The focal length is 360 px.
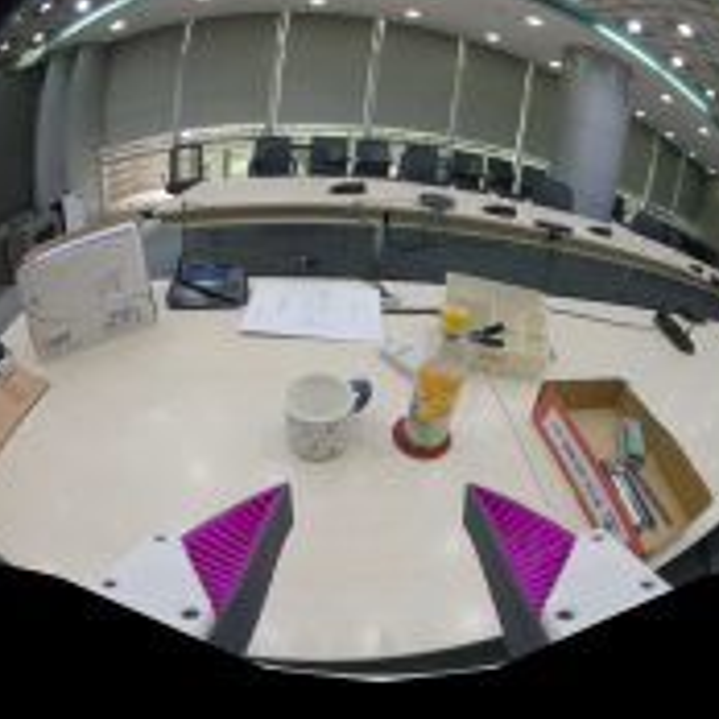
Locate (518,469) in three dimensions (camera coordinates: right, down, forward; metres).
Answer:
(0.232, 0.162, 0.478)

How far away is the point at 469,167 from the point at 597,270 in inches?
127.01

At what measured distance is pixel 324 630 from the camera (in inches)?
11.50

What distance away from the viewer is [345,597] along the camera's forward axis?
32.6 centimetres

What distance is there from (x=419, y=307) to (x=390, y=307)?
73mm

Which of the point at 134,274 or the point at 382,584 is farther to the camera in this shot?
the point at 134,274

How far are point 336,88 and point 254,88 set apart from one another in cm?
117.2

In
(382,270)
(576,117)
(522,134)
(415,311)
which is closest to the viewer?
(415,311)

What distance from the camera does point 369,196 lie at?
74.91 inches

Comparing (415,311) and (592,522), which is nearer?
(592,522)

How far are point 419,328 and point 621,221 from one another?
8.05 metres

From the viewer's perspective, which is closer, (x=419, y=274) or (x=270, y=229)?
(x=270, y=229)

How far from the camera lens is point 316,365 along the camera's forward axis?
0.64 metres

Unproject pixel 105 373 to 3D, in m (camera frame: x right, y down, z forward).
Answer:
(-0.497, 0.030, 0.573)

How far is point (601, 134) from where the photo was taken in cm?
289.3

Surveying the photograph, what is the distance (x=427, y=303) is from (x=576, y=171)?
410.6 cm

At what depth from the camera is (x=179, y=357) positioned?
633 mm

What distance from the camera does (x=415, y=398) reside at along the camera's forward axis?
46.2 centimetres

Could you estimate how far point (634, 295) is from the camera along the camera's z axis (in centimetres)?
254.7

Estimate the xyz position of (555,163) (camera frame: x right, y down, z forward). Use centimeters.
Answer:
(248.9, -253.5, 363.1)

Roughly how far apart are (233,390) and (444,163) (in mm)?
5492

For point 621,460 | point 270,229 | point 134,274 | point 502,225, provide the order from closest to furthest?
point 621,460
point 134,274
point 502,225
point 270,229

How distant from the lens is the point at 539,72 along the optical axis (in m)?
4.06
